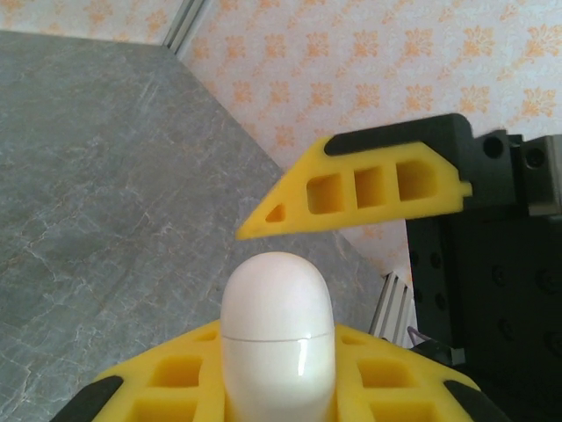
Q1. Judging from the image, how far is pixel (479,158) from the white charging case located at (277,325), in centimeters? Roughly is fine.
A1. About 7 centimeters.

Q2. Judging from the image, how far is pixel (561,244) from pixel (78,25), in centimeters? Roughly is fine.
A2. About 74 centimeters.

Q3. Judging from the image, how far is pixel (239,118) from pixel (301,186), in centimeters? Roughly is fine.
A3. About 75 centimeters.

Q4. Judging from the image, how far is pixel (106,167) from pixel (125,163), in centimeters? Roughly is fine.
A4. About 3 centimeters.

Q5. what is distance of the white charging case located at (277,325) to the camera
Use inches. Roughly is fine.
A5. The depth is 2 inches.

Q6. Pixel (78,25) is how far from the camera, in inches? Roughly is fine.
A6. Close to 23 inches.

